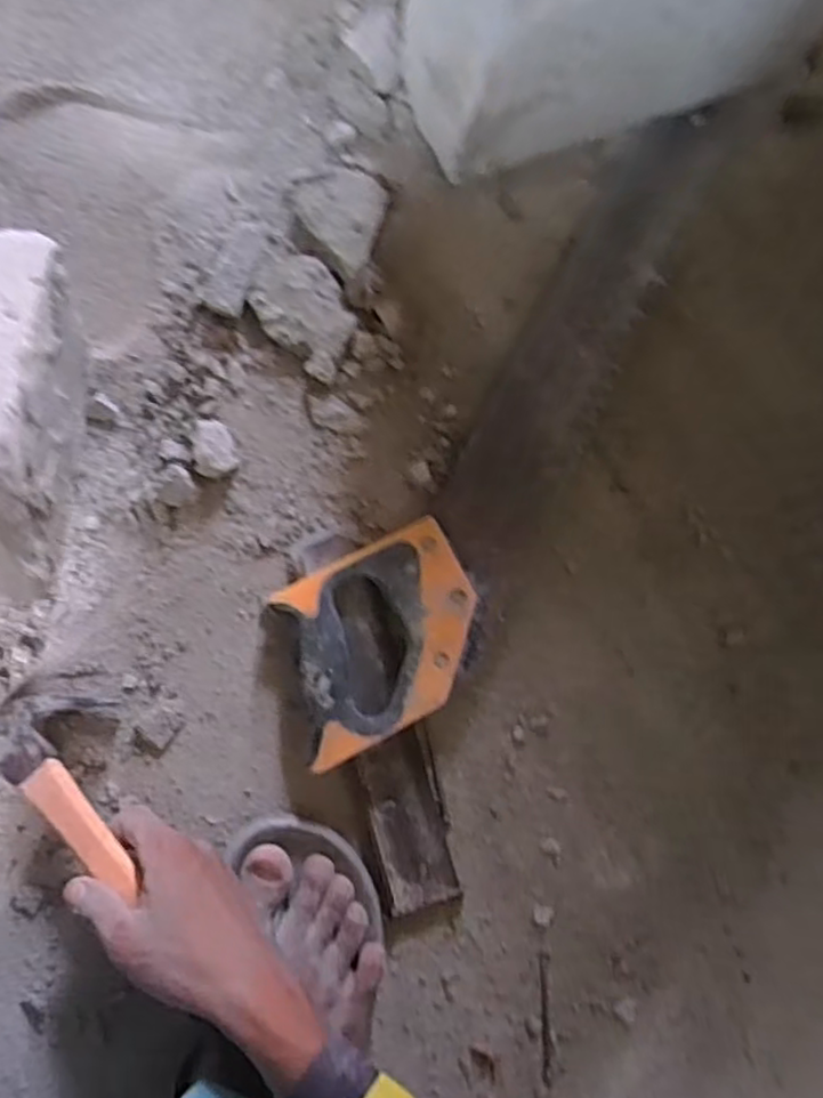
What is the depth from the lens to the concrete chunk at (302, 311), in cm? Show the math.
Edges: (261, 268), (348, 349)
Real size across the line of sight ≈ 8.0 cm
Size in pixels = sqrt((348 - 261)^2 + (349 - 268)^2) = 119 px
Focal length ≈ 770 px
Distance from the camera = focal length * real size / size in pixels = 770 * 8.0 / 119 = 51.8 cm
